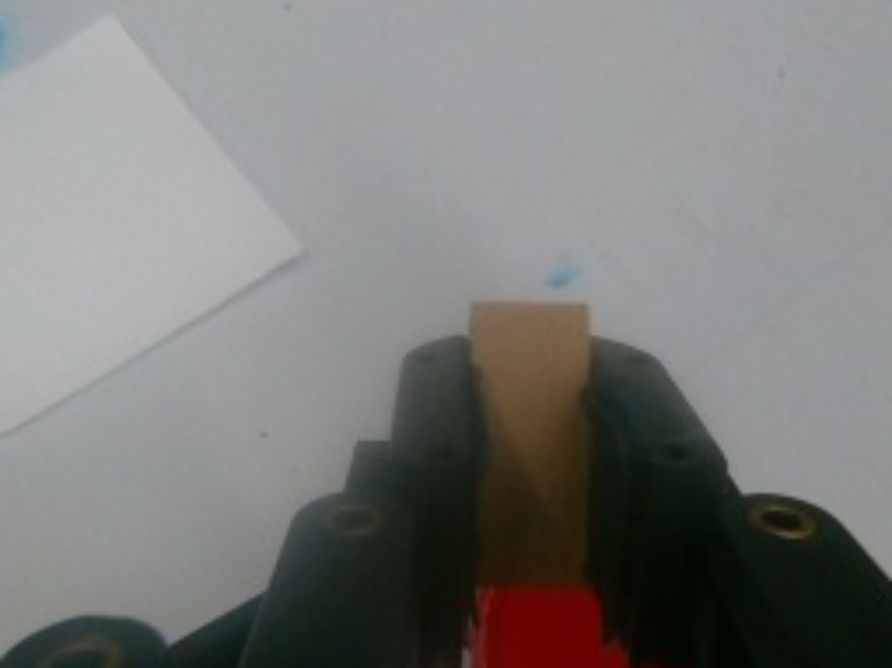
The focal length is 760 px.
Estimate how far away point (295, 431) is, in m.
0.200
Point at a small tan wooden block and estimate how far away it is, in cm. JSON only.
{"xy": [529, 337], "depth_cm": 10.1}
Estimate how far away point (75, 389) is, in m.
0.195
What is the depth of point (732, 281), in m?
0.239
